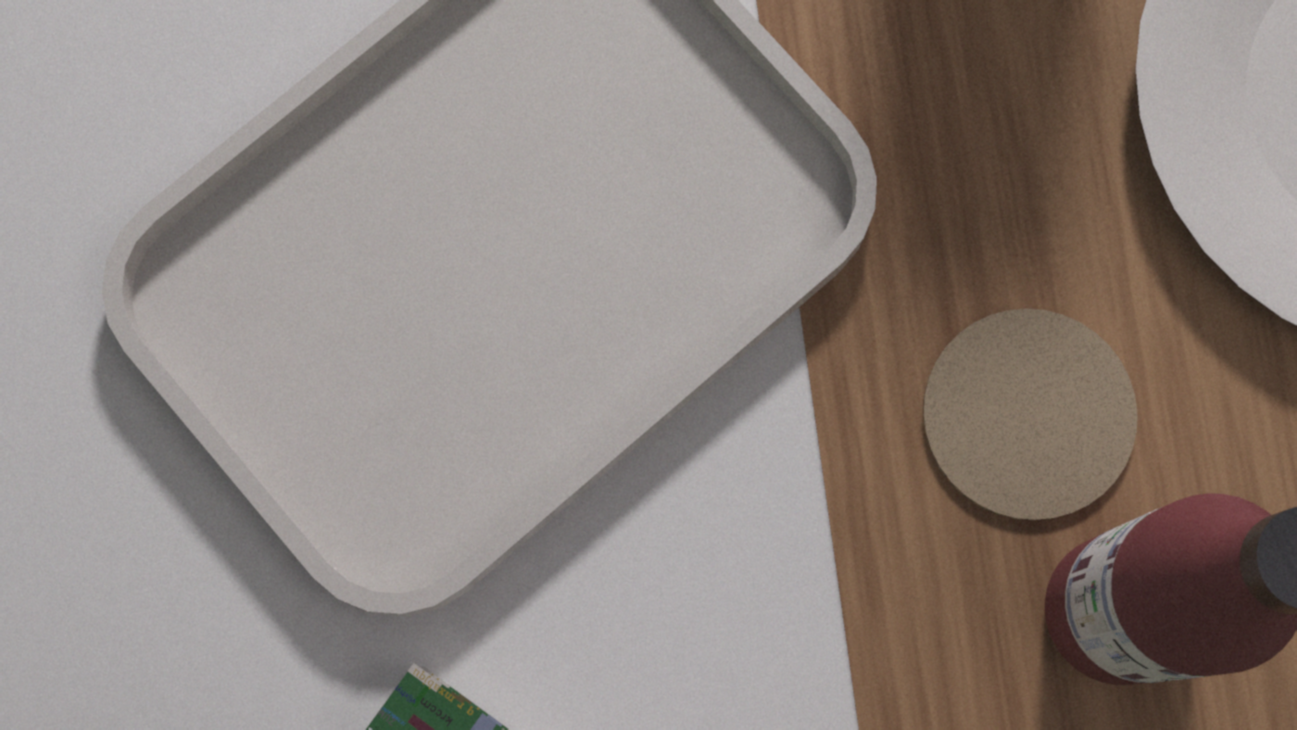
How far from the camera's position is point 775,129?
32.66 inches

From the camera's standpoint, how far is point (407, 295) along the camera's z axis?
2.677 feet

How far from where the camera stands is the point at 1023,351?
81.1cm

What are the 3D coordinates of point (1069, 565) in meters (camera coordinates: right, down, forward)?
(0.163, 0.077, 0.768)

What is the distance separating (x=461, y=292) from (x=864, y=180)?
0.561ft

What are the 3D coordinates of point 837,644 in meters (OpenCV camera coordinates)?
(0.076, 0.112, 0.794)

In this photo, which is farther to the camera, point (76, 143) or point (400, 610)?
point (76, 143)

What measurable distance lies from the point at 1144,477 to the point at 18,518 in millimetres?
456

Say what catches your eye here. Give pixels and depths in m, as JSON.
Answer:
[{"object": "coaster", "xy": [1029, 414], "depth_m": 0.807}]

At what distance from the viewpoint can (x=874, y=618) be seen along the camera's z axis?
0.795m

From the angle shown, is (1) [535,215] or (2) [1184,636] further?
(1) [535,215]

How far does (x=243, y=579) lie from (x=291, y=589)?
0.020 metres

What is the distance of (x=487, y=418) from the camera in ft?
2.647

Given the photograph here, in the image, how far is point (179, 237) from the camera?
82.0 cm

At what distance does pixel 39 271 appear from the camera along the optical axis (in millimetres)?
822

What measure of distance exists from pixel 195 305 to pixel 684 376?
203mm

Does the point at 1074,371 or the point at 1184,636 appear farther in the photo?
the point at 1074,371

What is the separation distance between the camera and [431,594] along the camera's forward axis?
77.7 cm
